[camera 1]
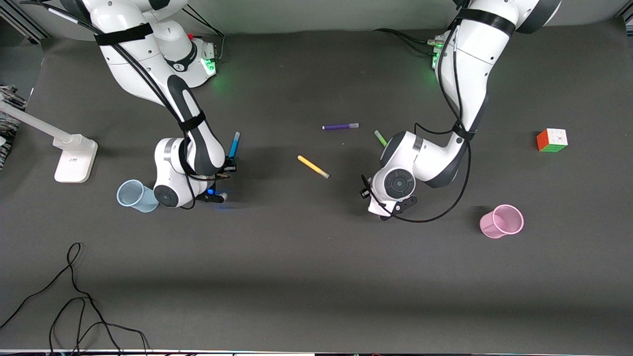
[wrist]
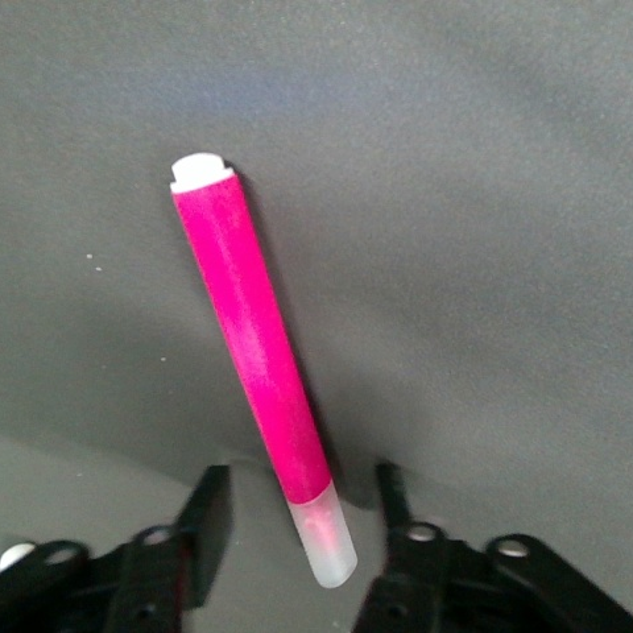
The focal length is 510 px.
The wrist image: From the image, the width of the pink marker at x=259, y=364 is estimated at 1.6cm.
